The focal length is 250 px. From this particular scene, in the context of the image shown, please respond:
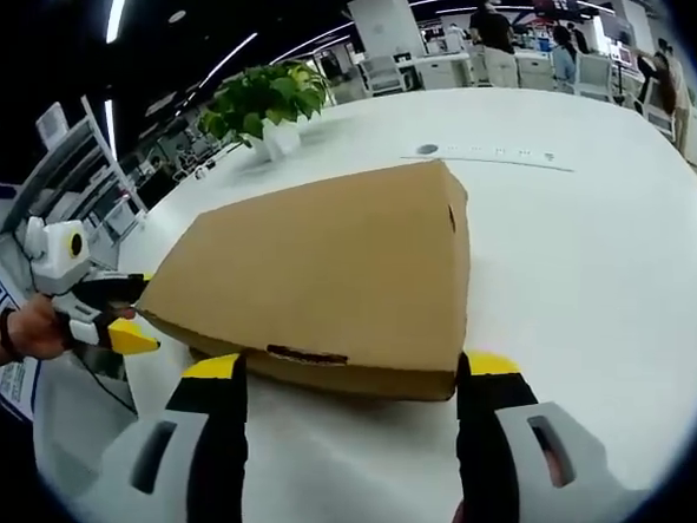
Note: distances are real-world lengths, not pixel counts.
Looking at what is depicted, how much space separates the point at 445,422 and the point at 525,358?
0.07m

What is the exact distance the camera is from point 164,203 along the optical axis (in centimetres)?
109.5

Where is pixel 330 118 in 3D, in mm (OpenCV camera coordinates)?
(-68, -534, 822)

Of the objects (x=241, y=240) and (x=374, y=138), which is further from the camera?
(x=374, y=138)

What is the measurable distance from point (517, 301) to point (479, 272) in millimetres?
45

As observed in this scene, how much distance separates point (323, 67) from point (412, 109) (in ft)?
18.53

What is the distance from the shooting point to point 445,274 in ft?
0.33

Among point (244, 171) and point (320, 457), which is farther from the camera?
point (244, 171)

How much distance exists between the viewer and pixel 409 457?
0.12 metres

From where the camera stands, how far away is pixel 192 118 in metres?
4.60

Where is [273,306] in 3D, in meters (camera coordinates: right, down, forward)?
(-0.038, 0.023, 0.121)

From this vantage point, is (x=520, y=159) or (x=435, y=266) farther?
(x=520, y=159)

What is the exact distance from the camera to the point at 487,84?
1.79m

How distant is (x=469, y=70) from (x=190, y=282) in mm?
3167

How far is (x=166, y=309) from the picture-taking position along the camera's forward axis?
0.522ft

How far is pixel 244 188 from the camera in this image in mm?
583

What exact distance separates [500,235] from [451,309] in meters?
0.17

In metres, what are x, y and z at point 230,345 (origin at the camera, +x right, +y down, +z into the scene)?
(-0.064, 0.046, 0.119)

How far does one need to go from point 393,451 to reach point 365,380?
85 millimetres

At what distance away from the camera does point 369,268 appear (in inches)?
4.55

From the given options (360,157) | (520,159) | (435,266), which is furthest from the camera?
(360,157)

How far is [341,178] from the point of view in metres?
0.19

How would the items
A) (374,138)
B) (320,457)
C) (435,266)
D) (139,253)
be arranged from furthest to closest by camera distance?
(139,253) > (374,138) > (320,457) > (435,266)
